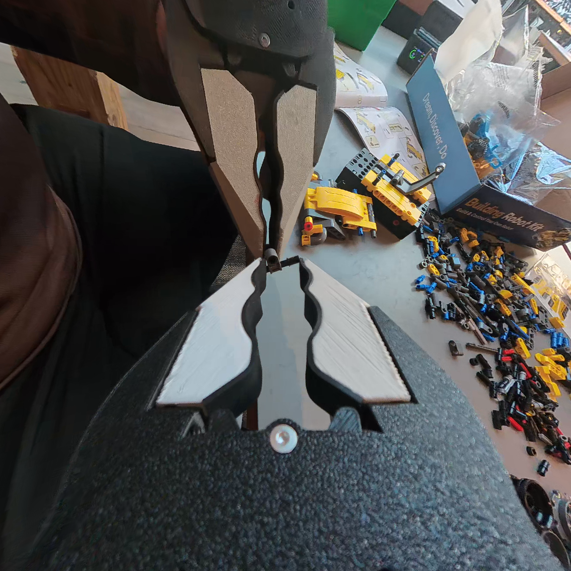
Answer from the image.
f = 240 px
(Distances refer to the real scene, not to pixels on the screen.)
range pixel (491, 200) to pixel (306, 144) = 29.2 centimeters.
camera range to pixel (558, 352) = 30.3 centimeters.
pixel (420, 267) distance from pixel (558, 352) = 21.9 centimeters.
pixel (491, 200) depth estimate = 29.9 centimeters.
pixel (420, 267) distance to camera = 27.5 centimeters.
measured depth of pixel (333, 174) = 28.5 centimeters.
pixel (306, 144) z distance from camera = 14.1 centimeters.
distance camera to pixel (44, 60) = 62.9 centimeters.
